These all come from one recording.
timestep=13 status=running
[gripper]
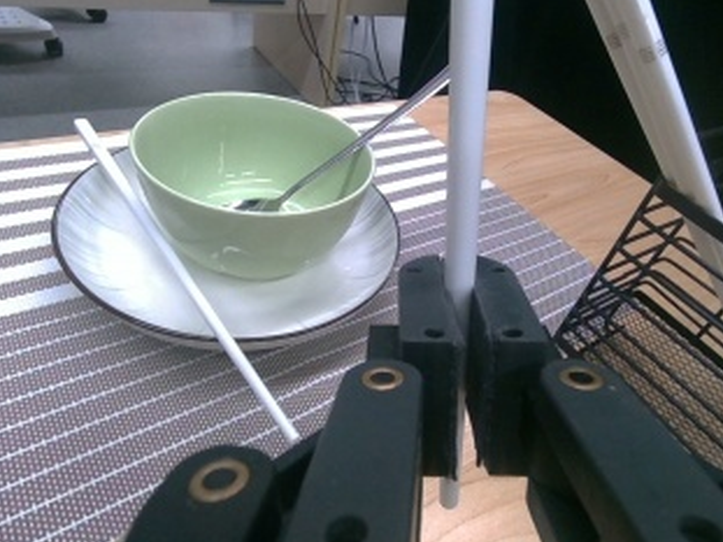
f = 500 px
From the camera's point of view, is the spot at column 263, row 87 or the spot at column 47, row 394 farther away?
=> My answer is the spot at column 263, row 87.
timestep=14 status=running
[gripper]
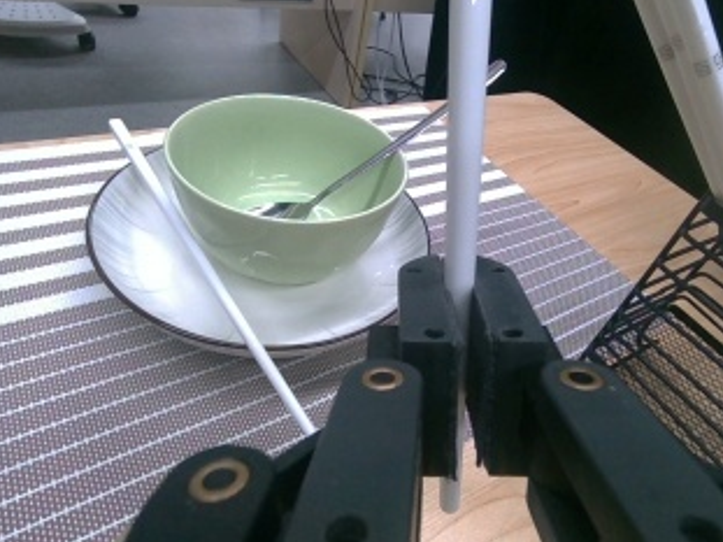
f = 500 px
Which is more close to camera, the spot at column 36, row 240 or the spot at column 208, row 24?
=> The spot at column 36, row 240 is the nearer one.
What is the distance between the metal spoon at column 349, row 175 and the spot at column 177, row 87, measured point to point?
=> approx 1.527 metres
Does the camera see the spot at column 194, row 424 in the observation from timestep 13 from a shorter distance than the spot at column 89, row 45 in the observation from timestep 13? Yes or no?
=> Yes
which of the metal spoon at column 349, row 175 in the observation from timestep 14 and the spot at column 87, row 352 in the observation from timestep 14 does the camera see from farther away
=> Farther: the metal spoon at column 349, row 175 in the observation from timestep 14
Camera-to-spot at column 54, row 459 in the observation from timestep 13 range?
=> Approximately 0.206 metres.
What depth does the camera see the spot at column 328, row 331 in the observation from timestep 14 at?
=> Approximately 0.259 metres.
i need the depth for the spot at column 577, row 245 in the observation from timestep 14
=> That's 0.368 metres.
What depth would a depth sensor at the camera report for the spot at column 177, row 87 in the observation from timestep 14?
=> About 1.605 metres from the camera.
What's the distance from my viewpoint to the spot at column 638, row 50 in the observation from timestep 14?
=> Close to 0.945 metres.
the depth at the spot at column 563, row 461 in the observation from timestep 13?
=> Around 0.062 metres.
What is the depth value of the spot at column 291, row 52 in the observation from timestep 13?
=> About 1.730 metres from the camera.
